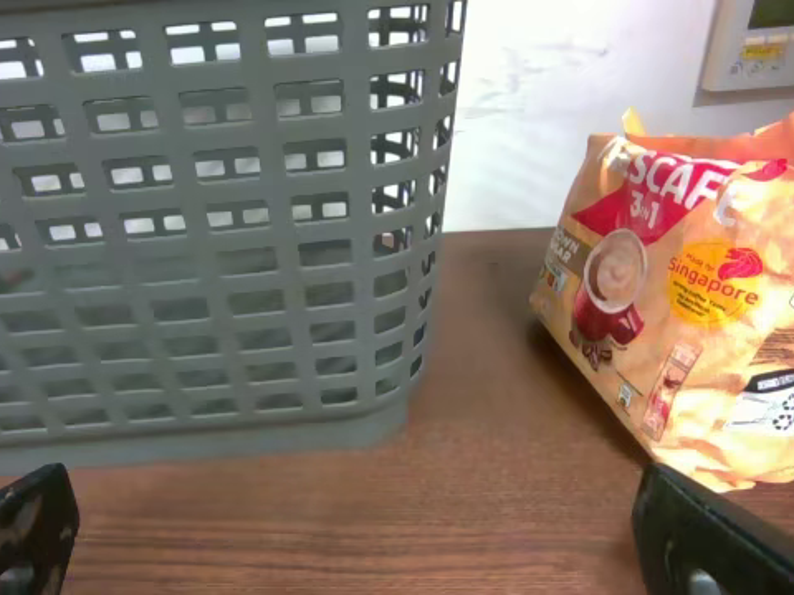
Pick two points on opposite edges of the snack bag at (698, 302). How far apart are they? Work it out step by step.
Physical size ≈ 17.3 cm
Endpoints: (637, 437), (780, 123)
Size in the image = √((780 − 637)² + (437 − 123)²) = 345 px
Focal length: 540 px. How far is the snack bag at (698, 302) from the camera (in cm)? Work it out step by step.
Depth = focal length × physical size ÷ size in the image = 540 × 17.3 ÷ 345 = 27.1 cm
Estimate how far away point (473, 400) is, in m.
0.365
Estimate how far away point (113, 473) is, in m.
0.326
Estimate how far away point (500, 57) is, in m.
0.530
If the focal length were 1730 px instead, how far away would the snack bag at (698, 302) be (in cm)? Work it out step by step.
Depth = focal length × physical size ÷ size in the image = 1730 × 17.3 ÷ 345 = 86.8 cm
